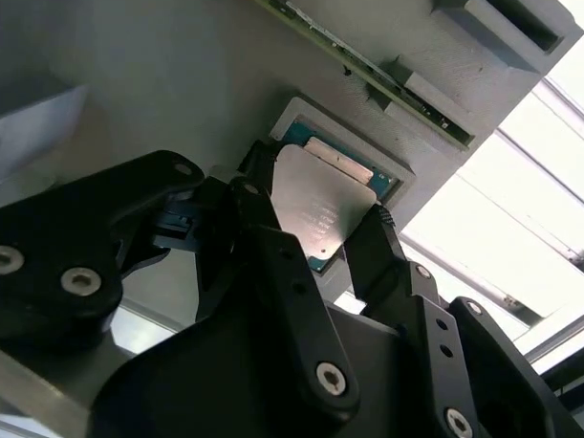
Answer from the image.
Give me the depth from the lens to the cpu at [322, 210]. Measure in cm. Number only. 15.1
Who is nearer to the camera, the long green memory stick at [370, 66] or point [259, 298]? point [259, 298]
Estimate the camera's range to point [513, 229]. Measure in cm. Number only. 17.7
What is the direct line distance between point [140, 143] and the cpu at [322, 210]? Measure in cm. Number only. 7.8
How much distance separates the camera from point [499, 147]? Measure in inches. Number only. 6.2
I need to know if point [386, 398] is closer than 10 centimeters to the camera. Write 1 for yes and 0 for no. 1
